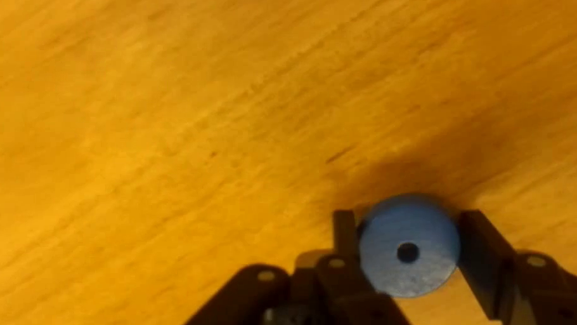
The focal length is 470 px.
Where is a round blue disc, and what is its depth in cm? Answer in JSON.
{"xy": [409, 233], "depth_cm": 16.0}
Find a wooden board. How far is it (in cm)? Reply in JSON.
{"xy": [178, 103], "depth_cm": 17.3}
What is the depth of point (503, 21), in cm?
15.2
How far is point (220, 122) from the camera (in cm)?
17.4
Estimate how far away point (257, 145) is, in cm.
17.5
